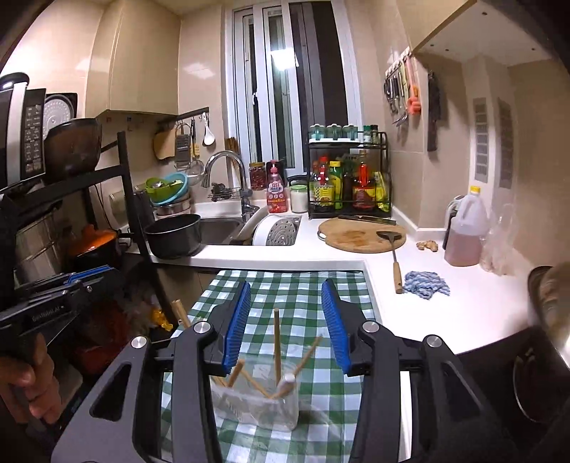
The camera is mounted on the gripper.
[request] In this photo, does the spot at 222,86 lie less than 60 cm from the point the shot was taken from? Return a boolean.
[reply] False
[request] Could you figure out which of the spot at 336,160 and the spot at 450,193 is farther away?
[reply] spot at 336,160
[request] Where along the depth axis is the spot at 317,403, counting from the camera? Measure in centimetres. Digits only.
[reply] 28.6
[request] Which of the spot at 159,214 and the spot at 372,229 is at the front, depth-wise?
[reply] spot at 372,229
